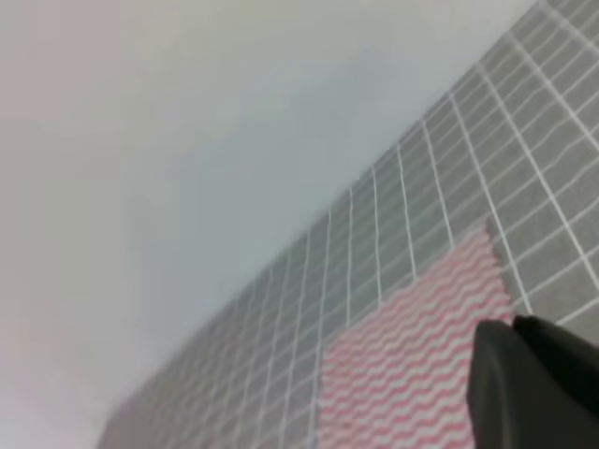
- Tell me whether the spot at <510, 34> is closer to the camera than the towel at <402, 375>.
A: Yes B: No
- B
- how much behind the spot at <580, 140> is the spot at <277, 381>
A: 31cm B: 19cm C: 51cm
- B
- What's the as-the-crow-flies distance from the spot at <413, 311> to the towel at <402, 375>?
A: 12cm B: 2cm C: 3cm D: 6cm
- D
- The spot at <510, 34> and the spot at <360, 349>: distance?
A: 76cm B: 144cm C: 21cm D: 40cm
- D
- distance camera the spot at <413, 311>
A: 93cm B: 50cm
- B
- Depth of the spot at <224, 166> from the viewer?
A: 73cm B: 38cm
- A
- Is it the spot at <360, 349> or the spot at <511, 267> that's closer to the camera?
A: the spot at <360, 349> B: the spot at <511, 267>
- B
